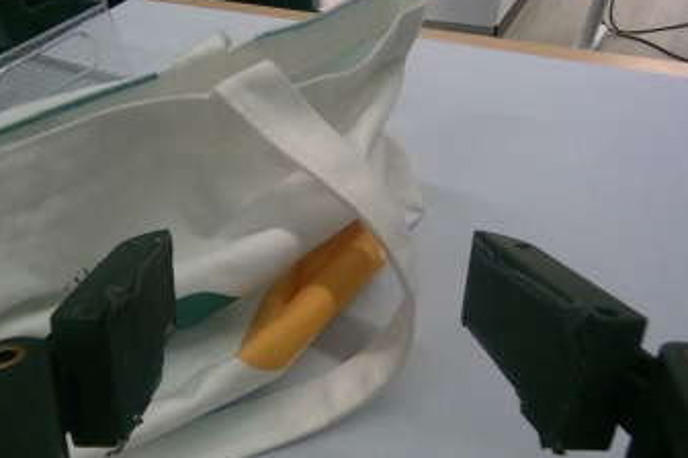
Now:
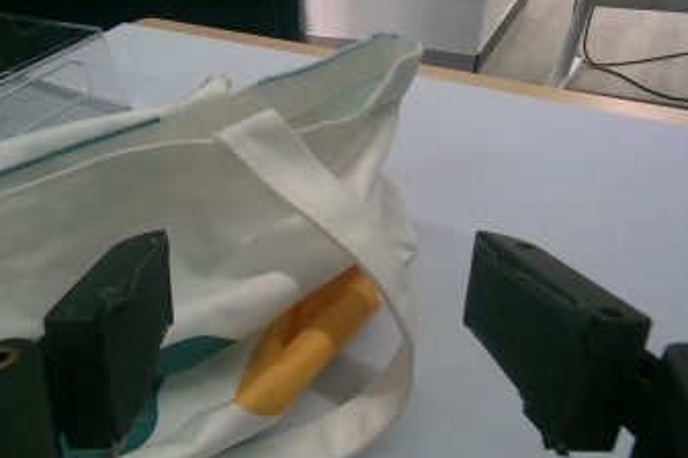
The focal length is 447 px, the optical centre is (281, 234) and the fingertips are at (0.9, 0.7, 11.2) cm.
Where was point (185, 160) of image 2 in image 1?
[182, 116]
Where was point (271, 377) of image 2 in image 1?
[272, 332]
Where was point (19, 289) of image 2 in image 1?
[23, 247]
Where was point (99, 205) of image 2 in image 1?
[97, 163]
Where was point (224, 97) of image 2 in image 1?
[222, 52]
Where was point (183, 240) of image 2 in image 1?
[184, 200]
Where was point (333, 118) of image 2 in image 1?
[333, 71]
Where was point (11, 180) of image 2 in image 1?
[10, 138]
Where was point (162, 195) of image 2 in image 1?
[162, 153]
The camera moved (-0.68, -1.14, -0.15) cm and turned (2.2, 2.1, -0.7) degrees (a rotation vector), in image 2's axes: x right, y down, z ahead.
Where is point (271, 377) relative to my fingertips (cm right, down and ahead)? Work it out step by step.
Match in image 1: (272, 332)
Lens distortion: small
With the camera's turn undone = (272, 332) rotated by (-2.2, -2.1, 0.7) degrees = (254, 350)
Disparity in y = 350 - 377 = -27 px
Pixels from centre = 350 - 234 = 116 px
Depth = (focal length · move down - pixels from centre · move ahead) / disparity = (447 · (-1.14) - 116 · (-0.15)) / (-27) = (-509.58 - (-17.4)) / (-27) = -492.18 / (-27) = 18.2 cm
Right of the camera = (x - centre x) · depth / focal length = (271 - 281) · 18.2 / 447 = -0.4 cm
Down from the camera = (y - centre y) · depth / focal length = (377 - 234) · 18.2 / 447 = 5.8 cm
From the fingertips = (right, down, depth) - fingertips = (-0.4, 5.8, 18.2) - (0.9, 0.7, 11.2) = (-1.3, 5.1, 7.0) cm
Between the fingers? no
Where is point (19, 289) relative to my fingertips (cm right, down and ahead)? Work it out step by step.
Match in image 1: (23, 247)
Lens distortion: small
With the camera's turn undone = (23, 247) rotated by (-2.2, -2.1, 0.7) degrees = (0, 261)
Disparity in y = 261 - 289 = -28 px
Pixels from centre = 261 - 234 = 27 px
Depth = (focal length · move down - pixels from centre · move ahead) / disparity = (447 · (-1.14) - 27 · (-0.15)) / (-28) = (-509.58 - (-4.05)) / (-28) = -505.53 / (-28) = 18.1 cm
Right of the camera = (x - centre x) · depth / focal length = (19 - 281) · 18.1 / 447 = -10.6 cm
Down from the camera = (y - centre y) · depth / focal length = (289 - 234) · 18.1 / 447 = 2.2 cm
From the fingertips = (right, down, depth) - fingertips = (-10.6, 2.2, 18.1) - (0.9, 0.7, 11.2) = (-11.5, 1.5, 6.9) cm
Between the fingers? no
